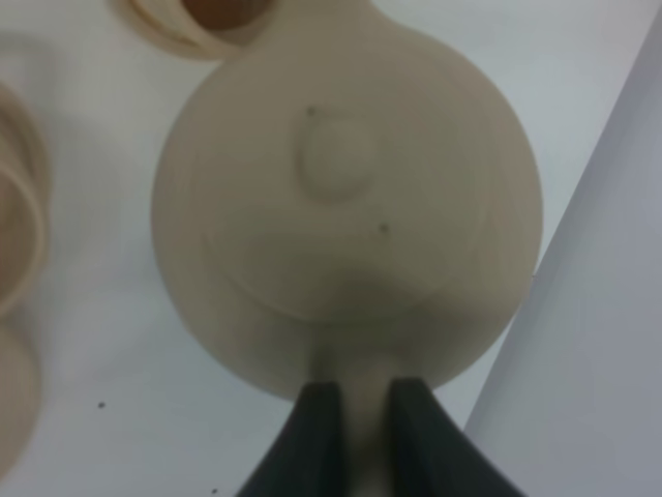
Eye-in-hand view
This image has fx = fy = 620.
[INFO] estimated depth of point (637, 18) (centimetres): 35.6
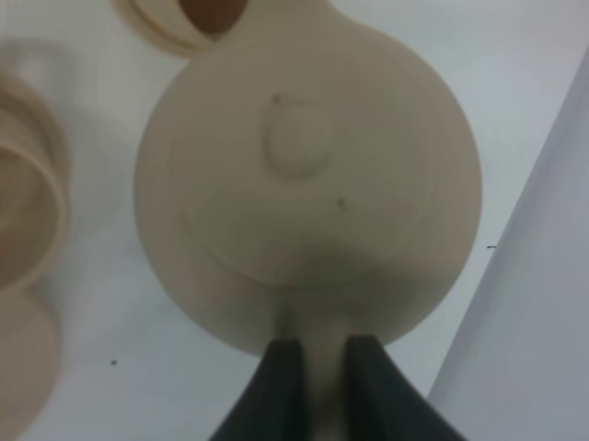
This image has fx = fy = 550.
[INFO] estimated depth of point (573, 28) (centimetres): 35.0
